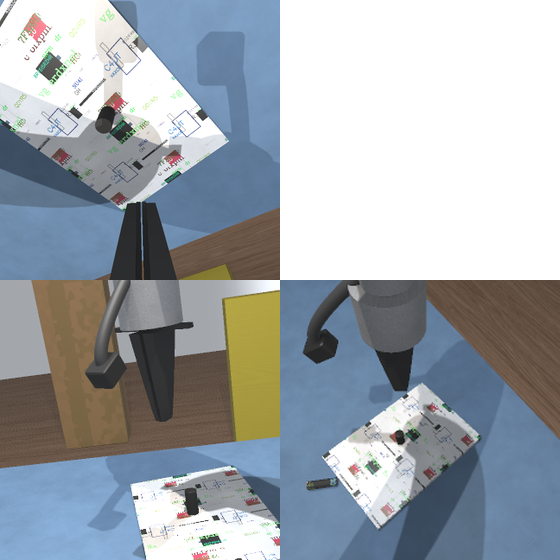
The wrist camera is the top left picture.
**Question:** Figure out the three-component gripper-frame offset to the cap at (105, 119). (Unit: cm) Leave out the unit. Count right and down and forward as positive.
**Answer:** -3.0, -1.4, 9.0

